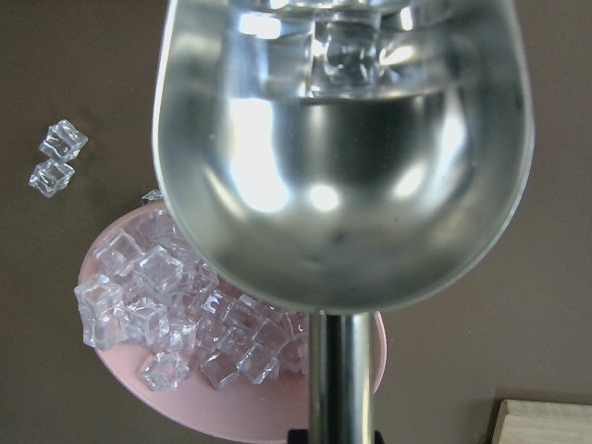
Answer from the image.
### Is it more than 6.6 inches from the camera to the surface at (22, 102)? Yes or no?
Yes

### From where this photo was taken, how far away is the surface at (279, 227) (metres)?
0.119 metres

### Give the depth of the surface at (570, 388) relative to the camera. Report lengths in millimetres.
361 millimetres

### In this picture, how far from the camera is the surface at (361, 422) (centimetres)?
8.9 centimetres

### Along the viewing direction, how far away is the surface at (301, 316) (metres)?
0.303 metres

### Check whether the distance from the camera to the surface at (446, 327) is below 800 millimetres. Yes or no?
Yes

